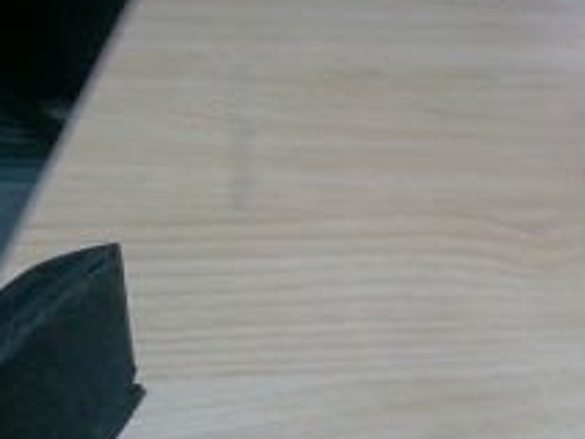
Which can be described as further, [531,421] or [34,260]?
[34,260]

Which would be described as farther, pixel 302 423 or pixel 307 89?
pixel 307 89

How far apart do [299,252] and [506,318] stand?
7.9cm

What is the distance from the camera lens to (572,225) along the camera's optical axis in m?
0.243

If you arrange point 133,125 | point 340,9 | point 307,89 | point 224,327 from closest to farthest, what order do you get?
point 224,327 < point 133,125 < point 307,89 < point 340,9

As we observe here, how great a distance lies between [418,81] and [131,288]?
0.228 m

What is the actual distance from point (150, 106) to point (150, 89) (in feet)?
0.068

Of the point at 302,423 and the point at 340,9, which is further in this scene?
the point at 340,9

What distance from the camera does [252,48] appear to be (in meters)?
0.399

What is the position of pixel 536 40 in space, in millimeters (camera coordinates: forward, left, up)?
(436, -182, 134)

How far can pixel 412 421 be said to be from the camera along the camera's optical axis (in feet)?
0.543

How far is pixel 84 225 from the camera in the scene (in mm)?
240

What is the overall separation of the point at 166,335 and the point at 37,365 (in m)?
0.124

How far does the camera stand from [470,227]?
0.241 m

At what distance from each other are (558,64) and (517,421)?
1.003 feet

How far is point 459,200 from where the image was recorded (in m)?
0.258

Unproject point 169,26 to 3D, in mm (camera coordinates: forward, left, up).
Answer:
(424, 82, 130)

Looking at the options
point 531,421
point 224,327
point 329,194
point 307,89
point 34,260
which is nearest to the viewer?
point 531,421

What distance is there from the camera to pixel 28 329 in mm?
71

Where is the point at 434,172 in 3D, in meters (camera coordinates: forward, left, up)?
(0.276, -0.067, 0.022)

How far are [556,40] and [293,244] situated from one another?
1.049 feet

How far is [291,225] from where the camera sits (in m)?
0.241

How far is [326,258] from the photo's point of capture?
22.5 centimetres
